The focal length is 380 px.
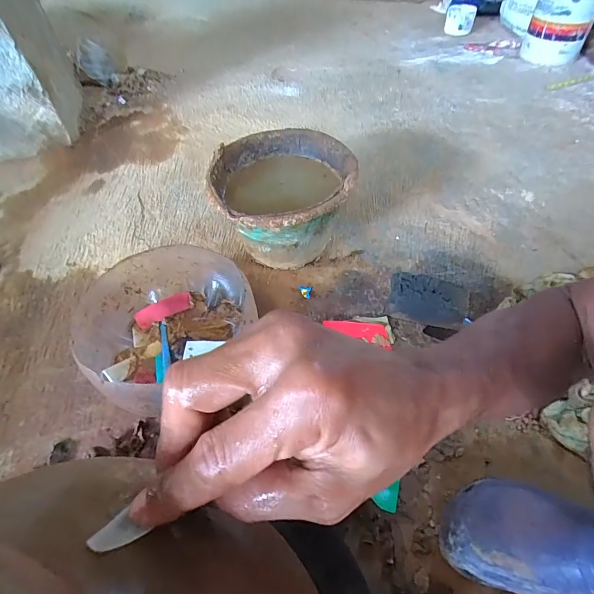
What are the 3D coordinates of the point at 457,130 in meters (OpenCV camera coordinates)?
(0.406, -0.421, 0.974)

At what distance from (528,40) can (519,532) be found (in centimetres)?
134.1

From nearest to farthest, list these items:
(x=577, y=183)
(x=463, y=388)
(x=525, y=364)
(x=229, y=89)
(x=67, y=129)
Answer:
(x=463, y=388)
(x=525, y=364)
(x=577, y=183)
(x=67, y=129)
(x=229, y=89)

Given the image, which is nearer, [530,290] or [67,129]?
[530,290]

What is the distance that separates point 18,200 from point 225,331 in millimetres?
669

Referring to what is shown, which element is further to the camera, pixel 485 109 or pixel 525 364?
pixel 485 109

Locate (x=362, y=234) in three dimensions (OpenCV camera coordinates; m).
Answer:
(0.129, -0.124, 0.757)

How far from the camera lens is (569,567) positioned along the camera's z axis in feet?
1.22

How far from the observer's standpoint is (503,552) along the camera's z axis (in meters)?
0.40

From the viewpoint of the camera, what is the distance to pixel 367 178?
867 millimetres

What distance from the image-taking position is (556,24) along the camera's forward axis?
43.08 inches

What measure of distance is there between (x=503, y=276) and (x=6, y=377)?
84.3cm

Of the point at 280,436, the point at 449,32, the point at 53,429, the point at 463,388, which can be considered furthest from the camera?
the point at 449,32

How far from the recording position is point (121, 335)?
24.04 inches

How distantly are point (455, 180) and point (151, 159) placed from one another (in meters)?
0.74

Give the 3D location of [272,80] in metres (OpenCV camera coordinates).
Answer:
(-0.078, -0.691, 1.228)

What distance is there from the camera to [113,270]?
0.58 meters

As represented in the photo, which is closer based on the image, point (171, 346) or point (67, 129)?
point (171, 346)

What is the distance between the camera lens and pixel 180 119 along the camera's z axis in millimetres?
1109

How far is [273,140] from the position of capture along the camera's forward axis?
0.73 meters

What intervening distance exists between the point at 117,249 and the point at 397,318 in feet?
1.86

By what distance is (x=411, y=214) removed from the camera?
2.596 ft

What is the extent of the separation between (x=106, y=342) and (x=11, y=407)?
0.17 metres
